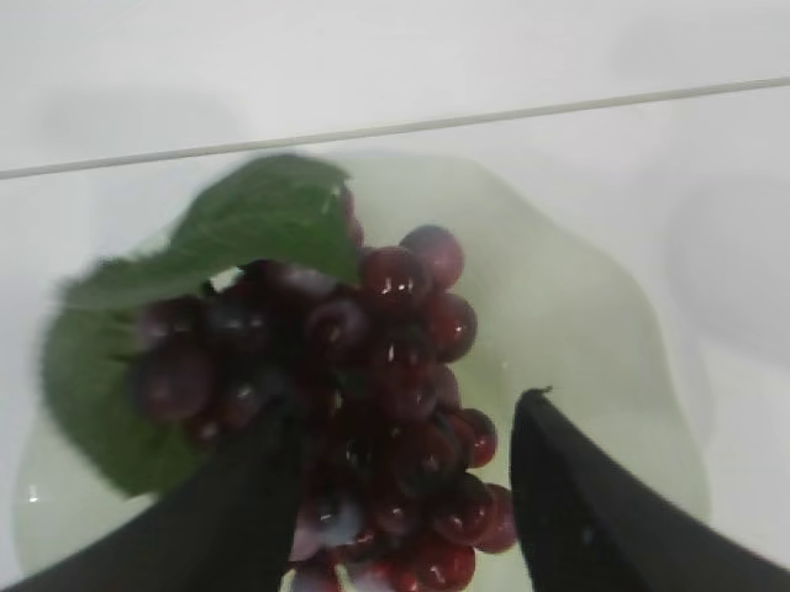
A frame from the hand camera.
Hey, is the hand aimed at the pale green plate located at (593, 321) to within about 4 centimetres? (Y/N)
N.
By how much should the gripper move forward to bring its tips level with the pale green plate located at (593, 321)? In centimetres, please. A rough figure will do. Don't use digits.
Fourteen centimetres.
